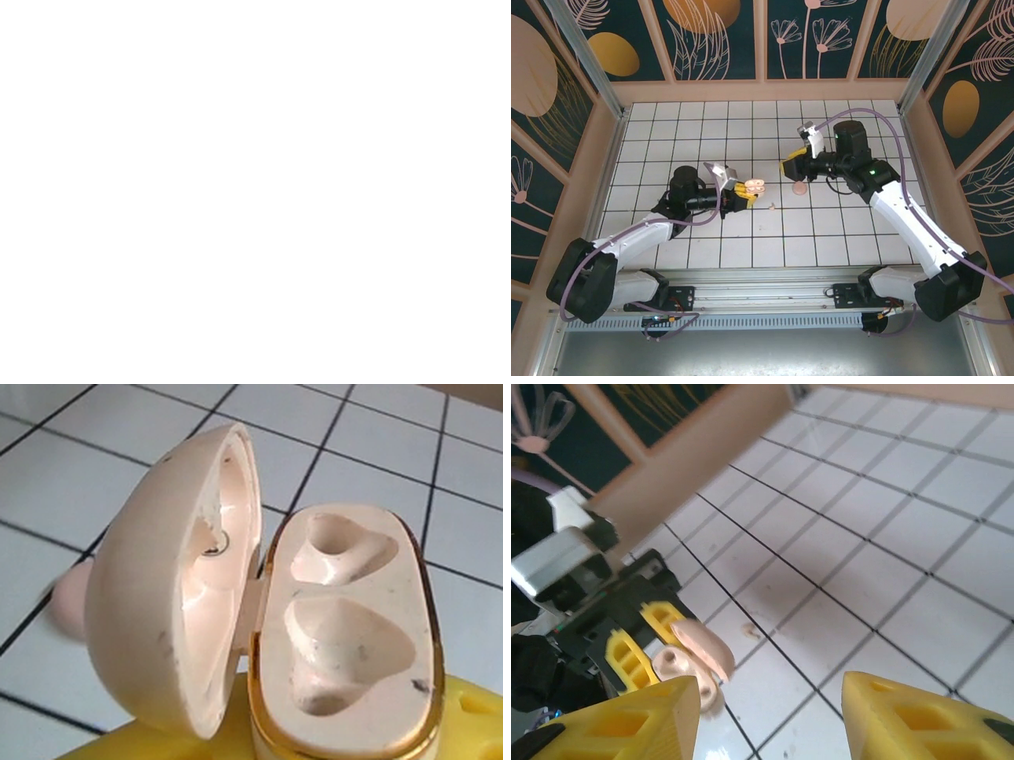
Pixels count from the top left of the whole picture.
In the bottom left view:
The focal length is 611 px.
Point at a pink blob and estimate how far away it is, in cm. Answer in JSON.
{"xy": [70, 601], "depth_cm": 32.9}
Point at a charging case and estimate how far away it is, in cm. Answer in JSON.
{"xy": [337, 651], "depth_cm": 7.8}
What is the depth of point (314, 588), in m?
0.082
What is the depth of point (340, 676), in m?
0.074
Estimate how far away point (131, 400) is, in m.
0.512
